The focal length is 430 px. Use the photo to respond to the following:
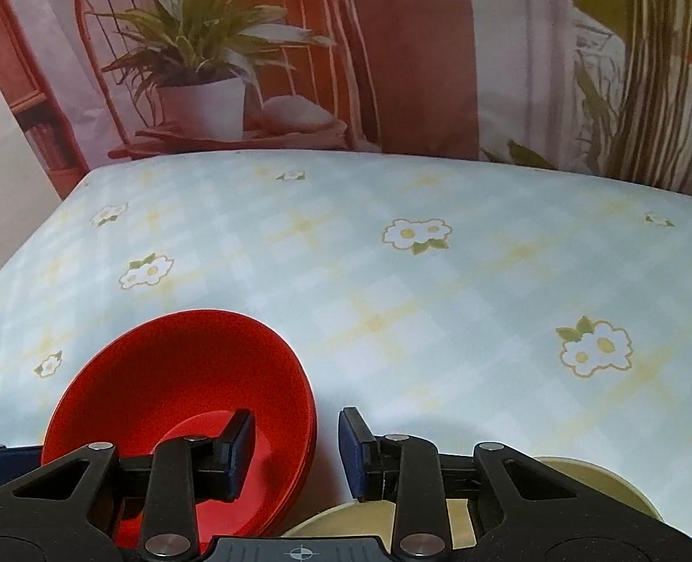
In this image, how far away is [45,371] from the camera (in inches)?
9.84

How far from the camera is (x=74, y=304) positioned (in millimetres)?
299

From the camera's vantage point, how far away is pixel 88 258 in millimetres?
343

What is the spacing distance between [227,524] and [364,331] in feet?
0.418

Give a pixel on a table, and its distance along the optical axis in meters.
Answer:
(432, 271), 0.264 meters

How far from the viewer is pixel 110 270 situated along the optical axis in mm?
321

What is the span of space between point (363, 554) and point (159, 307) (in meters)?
0.261

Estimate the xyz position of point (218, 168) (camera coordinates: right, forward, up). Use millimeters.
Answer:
(-128, 419, 117)

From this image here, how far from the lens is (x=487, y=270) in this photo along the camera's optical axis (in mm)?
258

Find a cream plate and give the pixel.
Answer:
(600,482)

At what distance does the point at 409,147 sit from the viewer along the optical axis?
1.520ft

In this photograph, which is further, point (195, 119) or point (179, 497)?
point (195, 119)

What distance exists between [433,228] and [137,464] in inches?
9.81

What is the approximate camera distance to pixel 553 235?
273 mm

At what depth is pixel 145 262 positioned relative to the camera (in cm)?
31.9

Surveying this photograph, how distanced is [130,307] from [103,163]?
0.520 m

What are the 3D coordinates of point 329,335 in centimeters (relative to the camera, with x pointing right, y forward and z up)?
(-0.9, 23.9, -3.0)

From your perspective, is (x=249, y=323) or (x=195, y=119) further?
(x=195, y=119)

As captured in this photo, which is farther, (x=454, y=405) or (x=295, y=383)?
(x=454, y=405)
